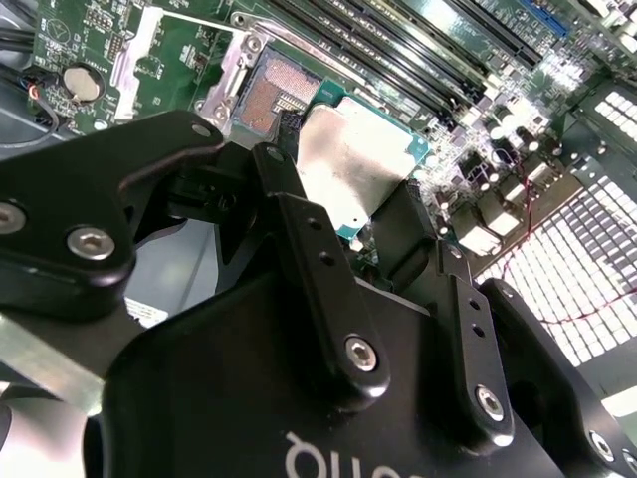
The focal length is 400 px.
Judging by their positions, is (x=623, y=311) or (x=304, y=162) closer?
(x=304, y=162)

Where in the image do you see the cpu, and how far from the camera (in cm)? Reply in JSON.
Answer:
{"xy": [353, 163], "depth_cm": 14.9}

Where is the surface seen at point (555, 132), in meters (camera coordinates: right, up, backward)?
(0.149, 0.065, -0.243)

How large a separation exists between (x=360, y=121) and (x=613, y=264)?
152 millimetres

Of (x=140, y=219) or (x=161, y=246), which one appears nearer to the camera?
(x=140, y=219)

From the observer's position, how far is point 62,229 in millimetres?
63

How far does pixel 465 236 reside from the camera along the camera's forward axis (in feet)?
0.866

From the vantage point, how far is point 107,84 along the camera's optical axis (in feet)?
0.773

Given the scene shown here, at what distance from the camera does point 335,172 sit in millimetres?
152

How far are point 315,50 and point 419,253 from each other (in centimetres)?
14.2

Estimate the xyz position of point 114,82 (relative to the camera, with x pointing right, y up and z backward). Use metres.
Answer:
(-0.090, 0.069, -0.174)

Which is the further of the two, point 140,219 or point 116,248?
point 140,219

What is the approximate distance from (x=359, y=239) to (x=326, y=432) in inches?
9.16

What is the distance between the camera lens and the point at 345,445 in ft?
0.201

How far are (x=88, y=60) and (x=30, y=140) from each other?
6.0 cm

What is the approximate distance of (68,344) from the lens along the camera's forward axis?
61 mm

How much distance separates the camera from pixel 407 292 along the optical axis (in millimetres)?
124

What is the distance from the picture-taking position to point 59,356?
6.0cm
